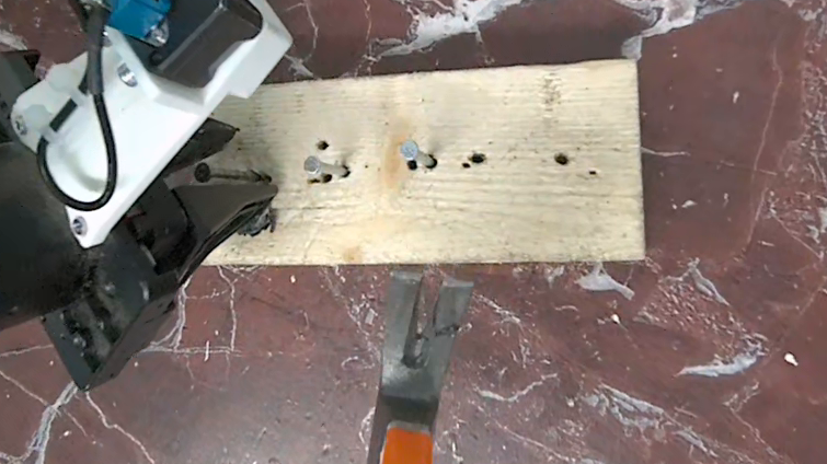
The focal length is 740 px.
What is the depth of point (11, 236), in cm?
22.7
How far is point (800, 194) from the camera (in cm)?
33.0
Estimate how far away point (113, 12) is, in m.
0.218
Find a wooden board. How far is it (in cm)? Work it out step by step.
Pixel: (527, 189)
Edges: (217, 169), (640, 159)
Size in the image = √((640 - 217)² + (169 - 159)²) = 423 px
True size ≈ 19.0 cm
Depth = focal length · true size / size in the image = 740 · 19.0 / 423 = 33.2 cm
